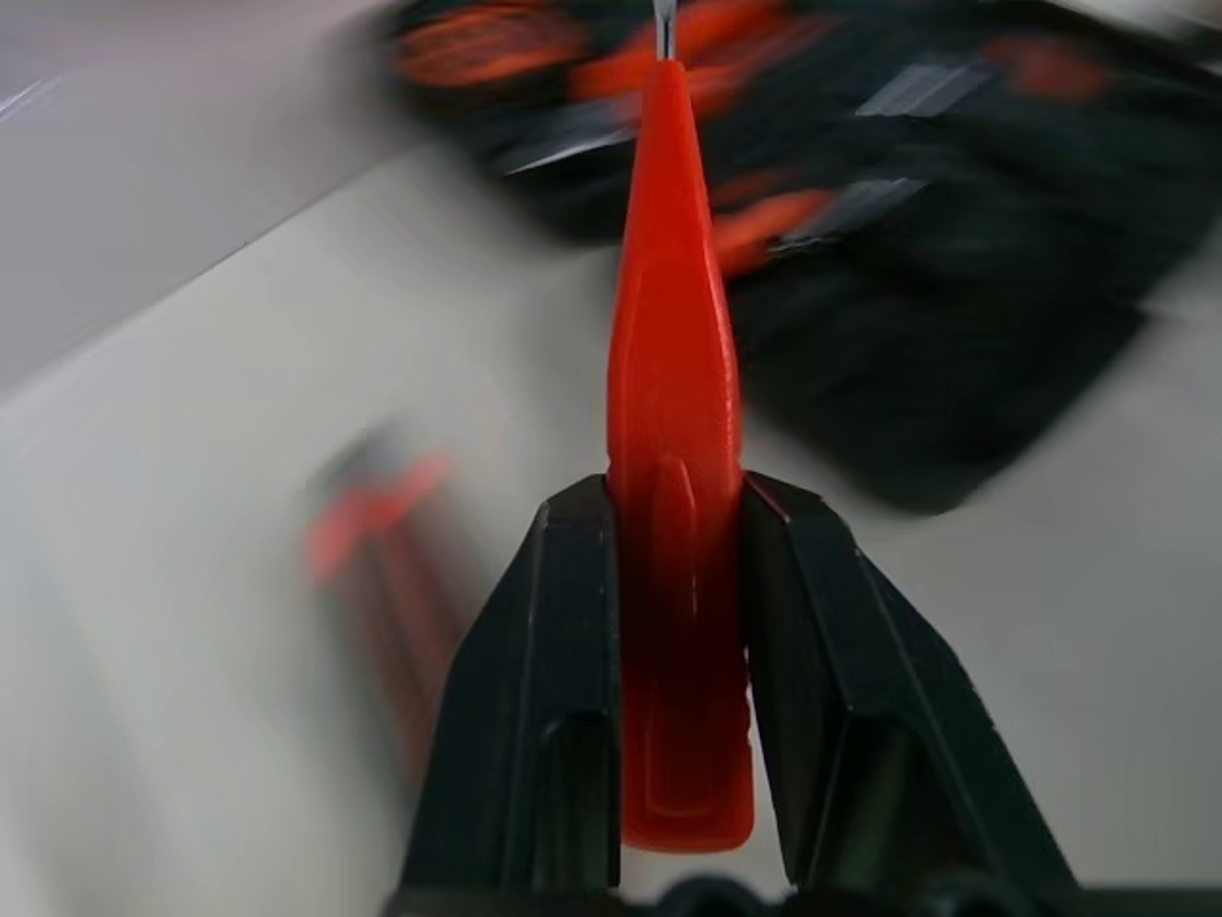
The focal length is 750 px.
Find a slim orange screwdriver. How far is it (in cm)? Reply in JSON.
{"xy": [673, 480], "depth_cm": 8.6}
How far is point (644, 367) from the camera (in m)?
0.09
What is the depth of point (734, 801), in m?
0.09
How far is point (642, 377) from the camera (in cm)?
9.1
